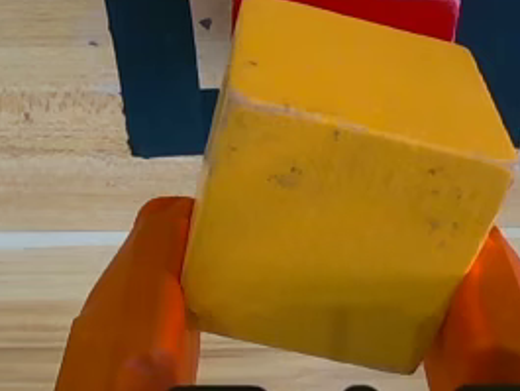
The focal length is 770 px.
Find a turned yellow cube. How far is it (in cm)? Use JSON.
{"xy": [360, 154], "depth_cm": 10.4}
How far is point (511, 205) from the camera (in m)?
0.21
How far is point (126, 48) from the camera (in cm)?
18.7
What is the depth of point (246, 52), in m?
0.11
